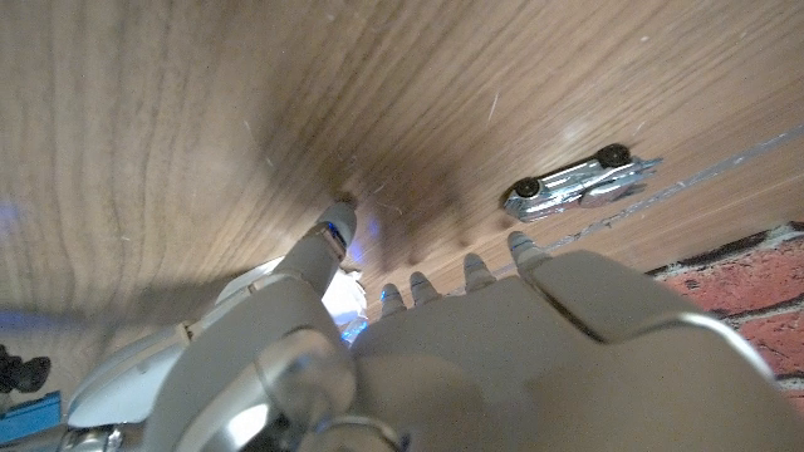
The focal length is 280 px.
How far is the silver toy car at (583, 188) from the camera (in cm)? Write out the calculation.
Actual size ≈ 2.6 cm
Edge pixels: (574, 164), (590, 206)
Size in pixels = sqrt((590 - 574)^2 + (206 - 164)^2) = 45 px
Depth = focal length * actual size / size in pixels = 280 * 2.6 / 45 = 16.2 cm
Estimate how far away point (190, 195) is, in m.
0.125
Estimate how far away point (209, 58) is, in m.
0.083
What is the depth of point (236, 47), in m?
0.082
